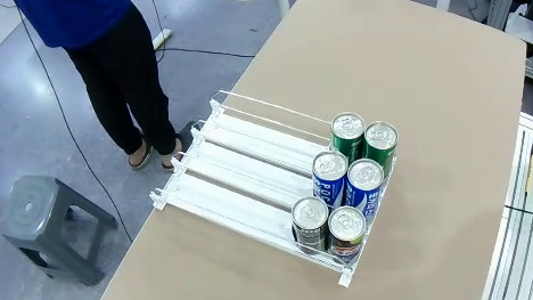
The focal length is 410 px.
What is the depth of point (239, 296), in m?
0.652
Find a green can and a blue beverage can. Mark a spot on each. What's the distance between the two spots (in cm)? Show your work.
Green can: at (347, 126), depth ≈ 61.3 cm
Blue beverage can: at (329, 163), depth ≈ 58.6 cm
Offset in the image plane ≈ 6.8 cm
Depth offset = 61.3 - 58.6 = 2.7 cm
Total distance = √(offset in the image plane² + depth offset²) = √(6.8² + 2.7²) = 7.3 cm
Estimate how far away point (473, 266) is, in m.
0.644
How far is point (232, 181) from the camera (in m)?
0.741
